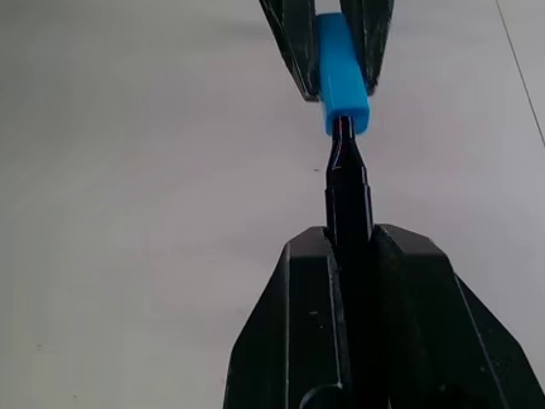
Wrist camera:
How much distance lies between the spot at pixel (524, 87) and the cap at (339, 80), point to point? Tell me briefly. Roughly 27.1 cm.
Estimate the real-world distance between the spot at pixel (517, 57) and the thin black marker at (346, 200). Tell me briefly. Around 30.8 cm.
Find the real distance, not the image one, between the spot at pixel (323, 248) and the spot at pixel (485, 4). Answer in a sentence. The distance is about 34.8 cm.
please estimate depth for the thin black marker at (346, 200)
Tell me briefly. About 9.6 cm.
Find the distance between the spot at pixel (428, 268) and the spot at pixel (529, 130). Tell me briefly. Just about 28.3 cm.
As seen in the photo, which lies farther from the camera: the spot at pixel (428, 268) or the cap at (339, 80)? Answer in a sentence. My answer is the cap at (339, 80).
